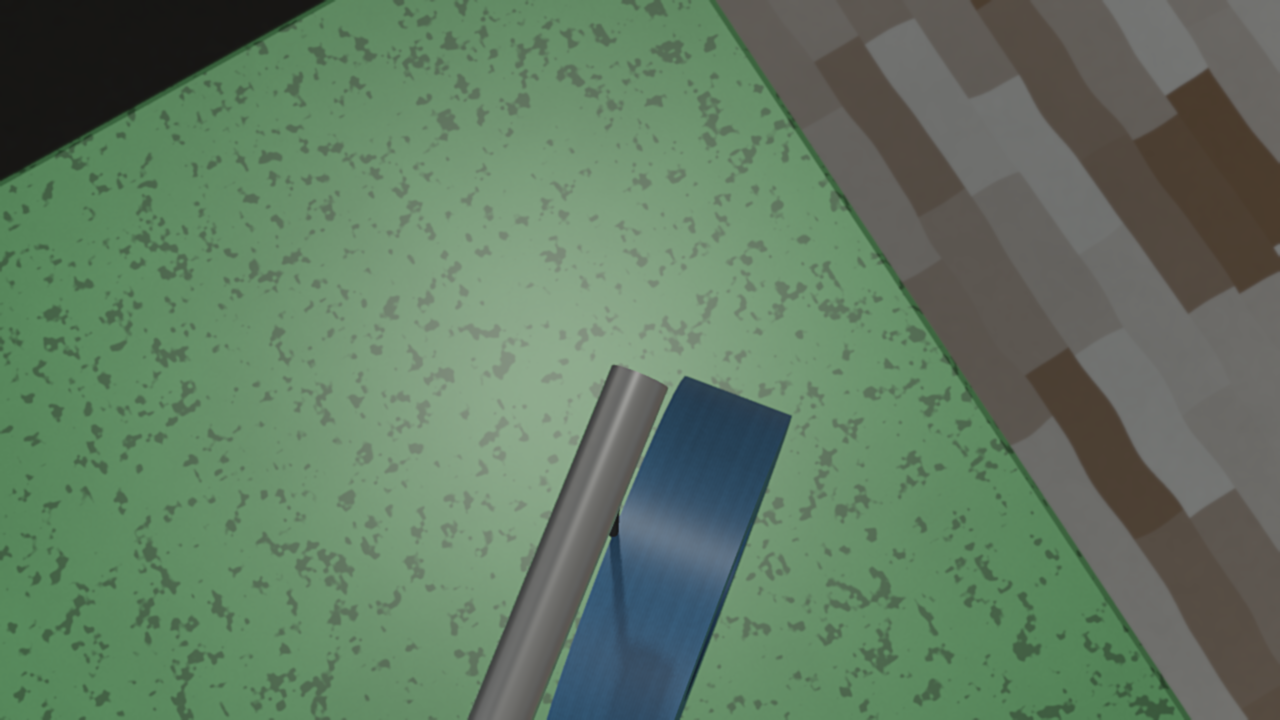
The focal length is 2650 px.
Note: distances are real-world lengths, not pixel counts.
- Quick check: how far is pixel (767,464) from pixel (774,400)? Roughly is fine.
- 0.21m
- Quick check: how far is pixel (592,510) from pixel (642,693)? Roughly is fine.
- 0.08m
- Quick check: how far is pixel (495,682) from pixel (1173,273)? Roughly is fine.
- 1.01m
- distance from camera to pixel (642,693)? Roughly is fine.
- 0.41m
